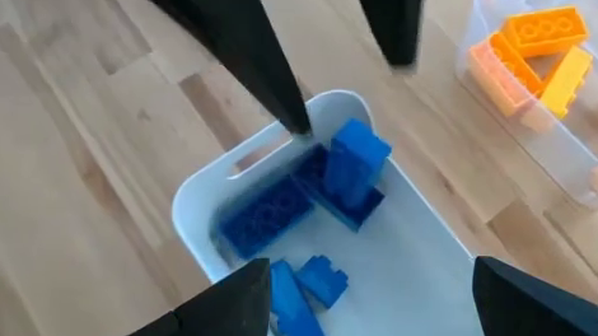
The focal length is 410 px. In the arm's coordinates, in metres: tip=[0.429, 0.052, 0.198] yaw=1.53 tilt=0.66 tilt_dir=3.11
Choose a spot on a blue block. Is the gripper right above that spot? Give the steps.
Blue block: at (281, 206)
Where the gripper would land: (352, 309)
Error right in the picture ≈ -0.052 m
Error up in the picture ≈ 0.071 m
Picture right, in the arm's axes = (cos(yaw), sin(yaw)) = (cos(1.53), sin(1.53)) = (0.041, 0.999)
Picture up, in the arm's axes = (-sin(yaw), cos(yaw)) = (-0.999, 0.041)
Move = error right × picture right + error up × picture up = -0.052 × (0.041, 0.999) + 0.071 × (-0.999, 0.041) = (-0.073, -0.049) m
New position = tip + move = (0.429, 0.052) + (-0.073, -0.049) = (0.356, 0.003) m
Length of the move = √((-0.073)² + (-0.049)²) = 0.088 m
Lined up (within 0.02 m)? 0.088 ≥ 0.02, so no
